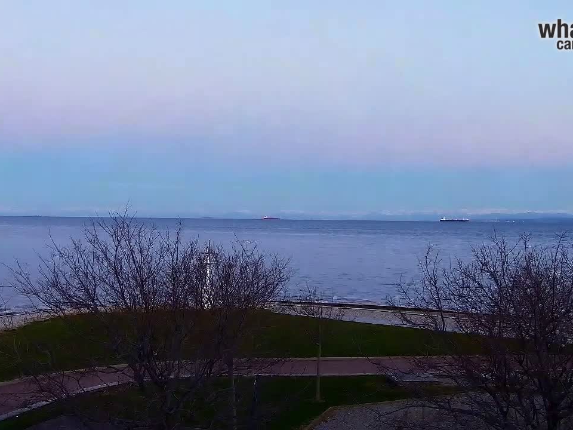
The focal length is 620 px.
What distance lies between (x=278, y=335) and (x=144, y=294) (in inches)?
534

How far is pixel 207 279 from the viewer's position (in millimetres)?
13682

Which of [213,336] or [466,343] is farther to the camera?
[466,343]

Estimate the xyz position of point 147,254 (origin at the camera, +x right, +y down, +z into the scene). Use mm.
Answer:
(-2751, 786, 12180)

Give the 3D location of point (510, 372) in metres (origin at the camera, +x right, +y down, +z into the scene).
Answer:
(3.52, 2.48, 9.96)

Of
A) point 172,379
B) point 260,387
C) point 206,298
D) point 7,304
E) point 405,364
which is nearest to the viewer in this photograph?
point 172,379

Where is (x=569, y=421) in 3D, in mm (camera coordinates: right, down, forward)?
(4235, 3099, 9499)

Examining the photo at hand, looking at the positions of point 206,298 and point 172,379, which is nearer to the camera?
point 172,379

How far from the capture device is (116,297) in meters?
11.7

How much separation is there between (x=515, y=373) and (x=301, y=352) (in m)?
12.4

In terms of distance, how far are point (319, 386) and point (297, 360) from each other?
337cm

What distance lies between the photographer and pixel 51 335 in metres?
23.7

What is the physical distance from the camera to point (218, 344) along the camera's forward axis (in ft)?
35.9

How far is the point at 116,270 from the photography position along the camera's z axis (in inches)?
440

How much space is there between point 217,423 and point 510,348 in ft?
22.0

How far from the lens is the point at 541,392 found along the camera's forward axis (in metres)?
9.78

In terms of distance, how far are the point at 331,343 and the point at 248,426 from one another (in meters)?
10.4

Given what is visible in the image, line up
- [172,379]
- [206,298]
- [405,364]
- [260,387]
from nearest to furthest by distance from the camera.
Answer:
[172,379], [206,298], [260,387], [405,364]

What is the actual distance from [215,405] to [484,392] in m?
6.32

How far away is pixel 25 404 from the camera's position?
12.0 metres

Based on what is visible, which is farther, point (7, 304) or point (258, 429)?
point (7, 304)

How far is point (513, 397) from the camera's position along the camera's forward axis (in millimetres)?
13742

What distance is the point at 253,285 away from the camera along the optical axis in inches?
574
